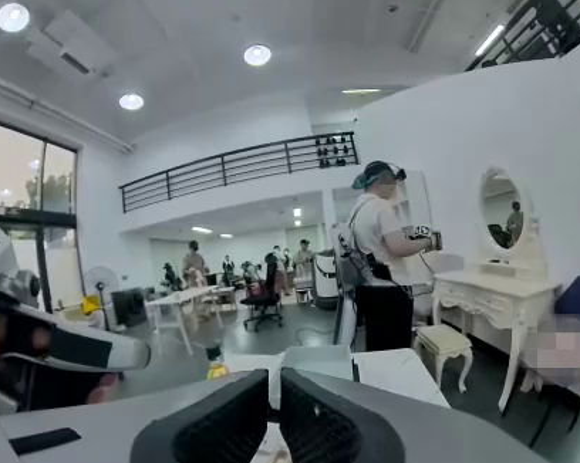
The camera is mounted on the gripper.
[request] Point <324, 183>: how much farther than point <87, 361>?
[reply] Around 15.3 ft, I think.
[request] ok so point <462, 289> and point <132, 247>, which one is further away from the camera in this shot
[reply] Point <132, 247> is more distant.
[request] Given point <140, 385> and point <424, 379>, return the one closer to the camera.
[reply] Point <424, 379> is nearer the lens.
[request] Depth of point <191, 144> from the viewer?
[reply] 16.7 ft.
